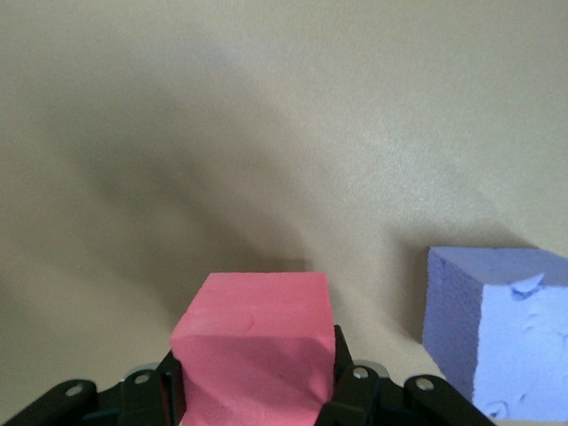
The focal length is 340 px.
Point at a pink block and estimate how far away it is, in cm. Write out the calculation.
Position in the image: (253, 339)
Edge pixels: (172, 349), (334, 349)
Apparent size = 334 - 172 = 162 px
Actual size ~ 5.8 cm
Depth = focal length * actual size / apparent size = 340 * 5.8 / 162 = 12.2 cm
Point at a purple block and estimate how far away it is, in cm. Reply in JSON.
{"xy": [495, 336], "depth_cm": 13.6}
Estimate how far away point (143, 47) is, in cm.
18.0
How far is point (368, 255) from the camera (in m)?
0.193
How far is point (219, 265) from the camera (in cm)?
19.8
